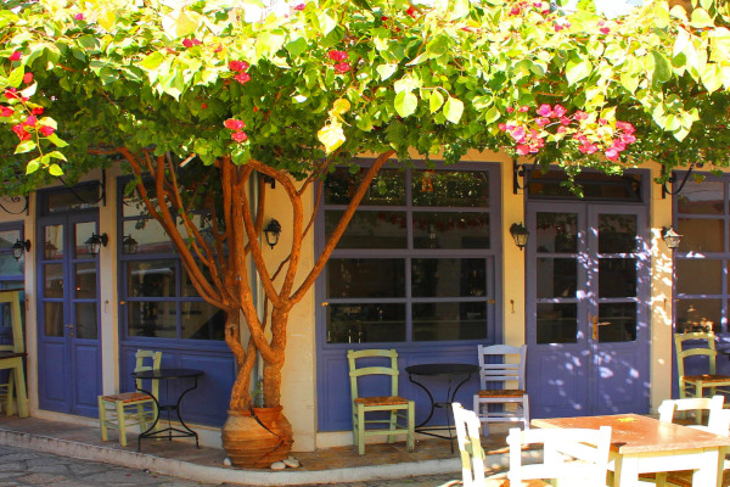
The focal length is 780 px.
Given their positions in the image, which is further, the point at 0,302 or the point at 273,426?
the point at 0,302

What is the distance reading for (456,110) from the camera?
3996 millimetres

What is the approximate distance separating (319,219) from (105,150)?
2.10 meters

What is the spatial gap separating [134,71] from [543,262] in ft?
16.2

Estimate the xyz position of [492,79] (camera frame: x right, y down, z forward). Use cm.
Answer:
(68, -88, 421)

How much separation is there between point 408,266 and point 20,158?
3648mm

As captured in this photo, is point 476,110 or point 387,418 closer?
point 476,110

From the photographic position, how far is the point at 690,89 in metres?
5.02

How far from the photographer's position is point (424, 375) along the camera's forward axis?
7.16m

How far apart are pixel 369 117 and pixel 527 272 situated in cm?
396

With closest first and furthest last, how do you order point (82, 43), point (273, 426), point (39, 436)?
point (82, 43) → point (273, 426) → point (39, 436)

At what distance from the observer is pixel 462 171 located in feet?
25.5

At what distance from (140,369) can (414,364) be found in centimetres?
270

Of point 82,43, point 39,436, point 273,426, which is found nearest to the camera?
point 82,43

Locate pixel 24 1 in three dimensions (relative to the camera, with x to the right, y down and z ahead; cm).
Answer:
(-201, -142, 463)

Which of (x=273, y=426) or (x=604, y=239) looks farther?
(x=604, y=239)

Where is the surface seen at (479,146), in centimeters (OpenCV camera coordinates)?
(103, -87, 702)

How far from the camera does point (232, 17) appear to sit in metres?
6.27

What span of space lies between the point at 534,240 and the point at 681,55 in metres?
4.20

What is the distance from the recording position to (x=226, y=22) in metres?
4.36

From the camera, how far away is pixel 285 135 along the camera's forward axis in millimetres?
5031

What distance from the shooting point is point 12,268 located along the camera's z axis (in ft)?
31.6

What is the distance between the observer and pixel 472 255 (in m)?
7.73
